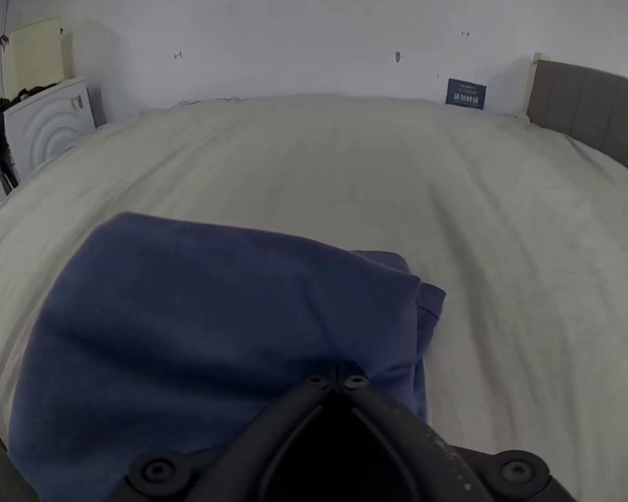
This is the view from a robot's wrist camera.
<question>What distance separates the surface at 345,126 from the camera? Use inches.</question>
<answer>17.0 inches</answer>
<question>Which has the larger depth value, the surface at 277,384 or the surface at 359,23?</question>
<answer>the surface at 359,23</answer>
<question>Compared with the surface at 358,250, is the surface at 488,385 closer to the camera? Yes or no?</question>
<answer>yes</answer>
